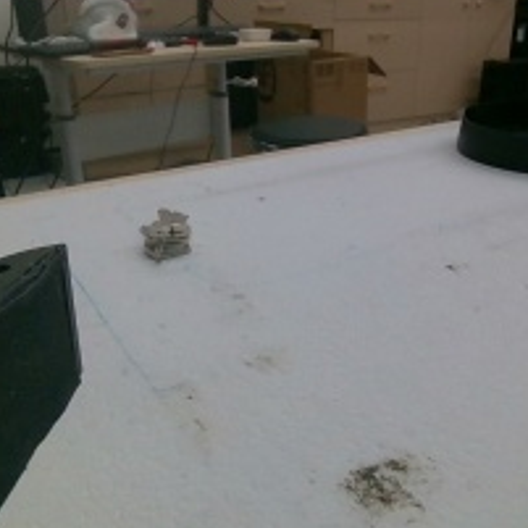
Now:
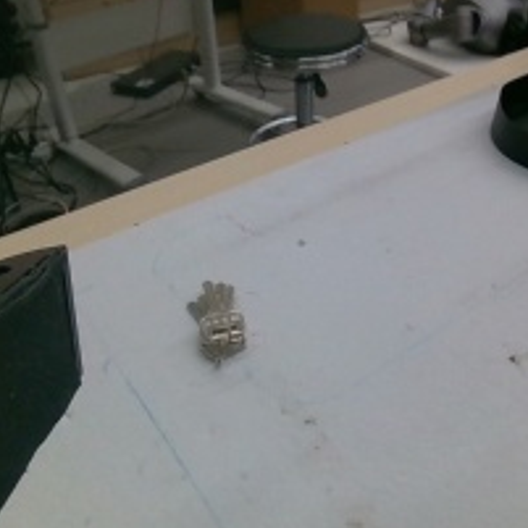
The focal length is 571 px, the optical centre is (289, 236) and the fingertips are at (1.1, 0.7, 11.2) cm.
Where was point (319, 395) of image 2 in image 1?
[251, 281]
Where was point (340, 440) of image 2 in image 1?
[265, 307]
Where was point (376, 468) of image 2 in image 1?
[297, 325]
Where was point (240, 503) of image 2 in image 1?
[153, 342]
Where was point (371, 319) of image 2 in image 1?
[316, 240]
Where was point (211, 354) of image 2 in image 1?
[154, 254]
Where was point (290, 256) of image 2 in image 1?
[249, 205]
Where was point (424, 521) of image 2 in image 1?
[337, 359]
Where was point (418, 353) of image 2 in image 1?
[357, 260]
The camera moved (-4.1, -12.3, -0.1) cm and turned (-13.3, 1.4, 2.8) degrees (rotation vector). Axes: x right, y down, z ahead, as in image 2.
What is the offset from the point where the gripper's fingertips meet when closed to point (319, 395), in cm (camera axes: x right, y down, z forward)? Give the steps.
Match in image 1: (251, 281)
Lens distortion: small
Corrected for the turn = (251, 281) rotated by (13.3, -1.4, -2.8) degrees = (236, 150)
Parallax in y = 150 - 395 = -245 px
Pixels from centre = 150 - 236 = -86 px
Depth = (focal length × move down - pixels from centre × move ahead) / parallax = (571 × (-12.3) - (-86) × (-0.1)) / (-245) = (-7023.3 - 8.6) / (-245) = -7031.9 / (-245) = 28.7 cm
Right of the camera = (x - centre x) × depth / focal length = (319 - 289) × 28.7 / 571 = 1.5 cm
Down from the camera = (y - centre y) × depth / focal length = (395 - 236) × 28.7 / 571 = 8.0 cm
From the fingertips = (right, down, depth) - fingertips = (1.5, 8.0, 28.7) - (1.1, 0.7, 11.2) = (0.4, 7.3, 17.5) cm
Is that point where the fingertips would close? no
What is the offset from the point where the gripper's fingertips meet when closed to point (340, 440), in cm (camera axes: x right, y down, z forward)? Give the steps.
Match in image 1: (265, 307)
Lens distortion: small
Corrected for the turn = (265, 307) rotated by (13.3, -1.4, -2.8) degrees = (251, 175)
Parallax in y = 175 - 440 = -265 px
Pixels from centre = 175 - 236 = -61 px
Depth = (focal length × move down - pixels from centre × move ahead) / parallax = (571 × (-12.3) - (-61) × (-0.1)) / (-265) = (-7023.3 - 6.1) / (-265) = -7029.4 / (-265) = 26.5 cm
Right of the camera = (x - centre x) × depth / focal length = (340 - 289) × 26.5 / 571 = 2.4 cm
Down from the camera = (y - centre y) × depth / focal length = (440 - 236) × 26.5 / 571 = 9.5 cm
From the fingertips = (right, down, depth) - fingertips = (2.4, 9.5, 26.5) - (1.1, 0.7, 11.2) = (1.3, 8.8, 15.3) cm
Is that point where the fingertips would close? no
